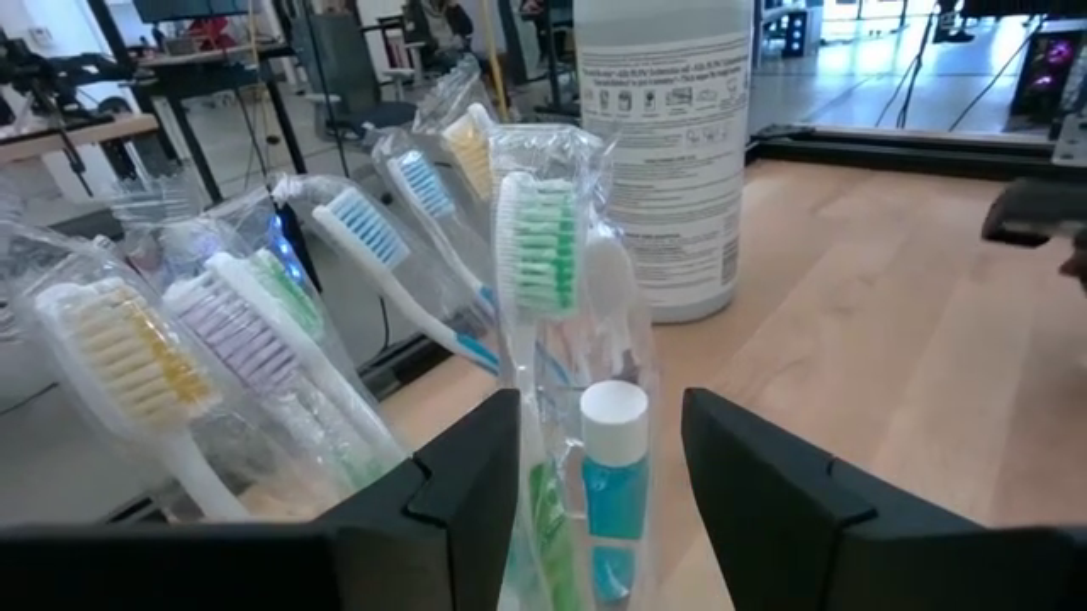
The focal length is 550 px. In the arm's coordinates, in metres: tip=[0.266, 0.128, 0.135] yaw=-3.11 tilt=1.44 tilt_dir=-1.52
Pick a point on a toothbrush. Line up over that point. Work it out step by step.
Toothbrush: pixel (141, 382)
Spot straight below the gripper: below the image
Error right in the image ≈ -0.079 m
Error up in the image ≈ -0.010 m, ignoring height (the point only appears above the landing spot because of the viewpoint)
Image right, in the arm's axes = (cos(yaw), sin(yaw)) = (cos(-3.11), sin(-3.11)) = (-1.000, -0.032)
Image up, in the arm's axes = (-sin(yaw), cos(yaw)) = (0.032, -1.000)
Move = error right × image right + error up × image up = -0.079 × (-1.000, -0.032) + (-0.010) × (0.032, -1.000) = (0.079, 0.013) m
Target = tip + move = (0.266, 0.128) + (0.079, 0.013) = (0.345, 0.141) m
Length of the move = √(0.079² + 0.013²) = 0.080 m
Lined up before moving (within 0.02 m)? 0.080 ≥ 0.02, so no
